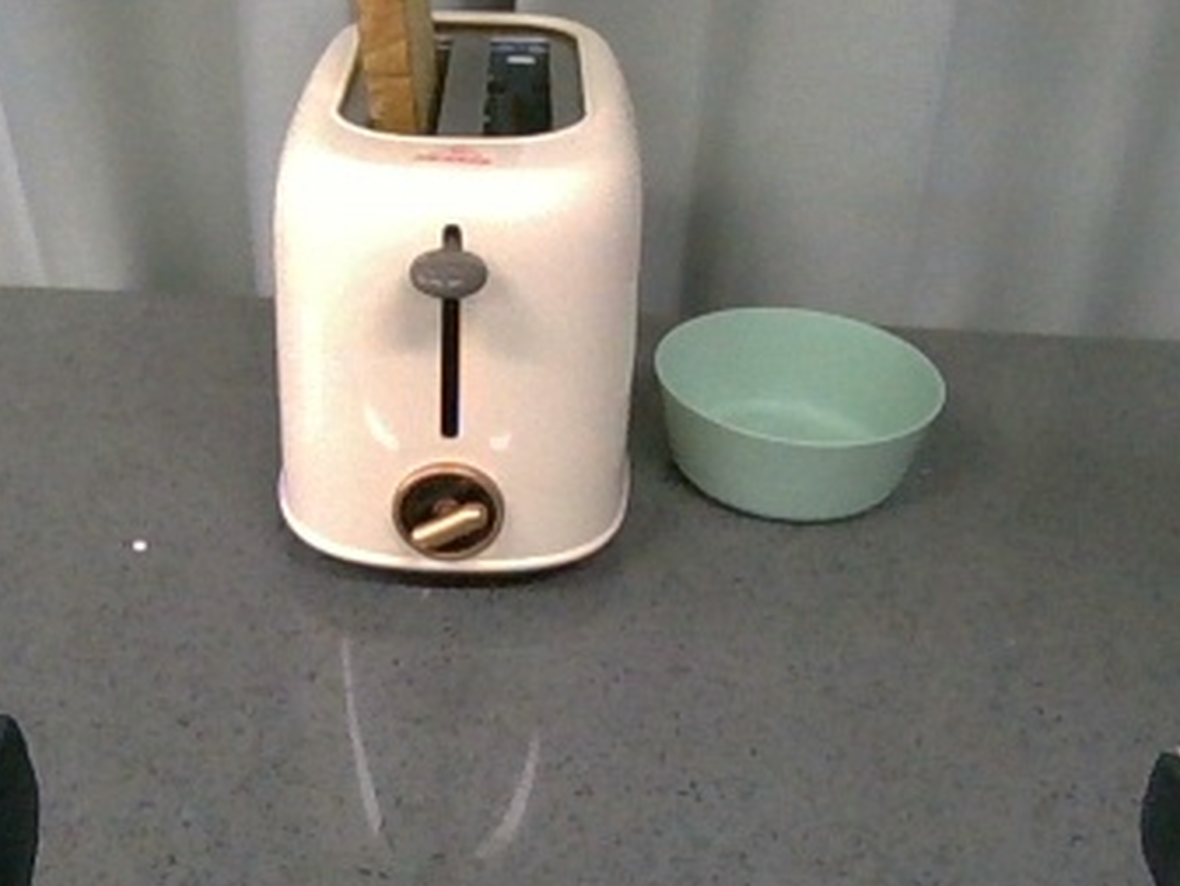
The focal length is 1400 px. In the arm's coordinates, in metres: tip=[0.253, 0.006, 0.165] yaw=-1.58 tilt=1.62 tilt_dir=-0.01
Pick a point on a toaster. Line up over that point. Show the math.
Toaster: at (456, 295)
Going straight down, the gripper lands: below the picture
Error right in the picture: about -0.005 m
Error up in the picture: about 0.339 m
Picture right, in the arm's axes = (cos(yaw), sin(yaw)) = (cos(-1.58), sin(-1.58)) = (-0.009, -1.000)
Picture up, in the arm's axes = (-sin(yaw), cos(yaw)) = (1.000, -0.009)
Move = error right * picture right + error up * picture up = -0.005 * (-0.009, -1.000) + 0.339 * (1.000, -0.009) = (0.339, 0.002) m
Target = tip + move = (0.253, 0.006) + (0.339, 0.002) = (0.592, 0.008) m
Distance to move = sqrt(0.339^2 + 0.002^2) = 0.339 m
Lined up to begin with (within 0.02 m)? 0.339 >= 0.02, so no
